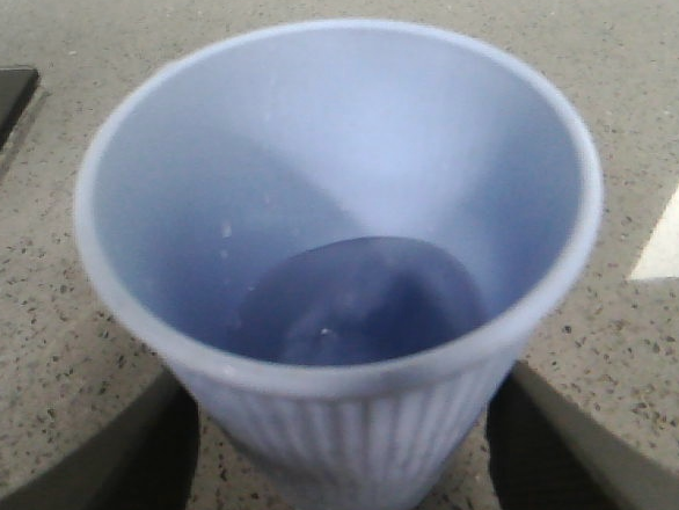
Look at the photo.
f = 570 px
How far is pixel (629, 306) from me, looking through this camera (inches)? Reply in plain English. In this image, the depth of pixel (629, 306) is roughly 7.8 inches.
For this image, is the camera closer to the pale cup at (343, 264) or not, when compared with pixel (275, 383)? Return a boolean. false
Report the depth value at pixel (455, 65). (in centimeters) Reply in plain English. Relative to the camera, pixel (455, 65) sits at a depth of 10.9 centimeters.
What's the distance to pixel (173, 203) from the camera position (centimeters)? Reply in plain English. From the viewpoint of this photo, pixel (173, 203) is 10.9 centimeters away.
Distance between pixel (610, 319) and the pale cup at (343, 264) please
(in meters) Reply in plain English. Measured in 3D, the distance from pixel (610, 319) to the pale cup at (343, 264) is 0.103 meters.
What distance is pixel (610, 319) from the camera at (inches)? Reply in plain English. The range from the camera to pixel (610, 319) is 7.7 inches.
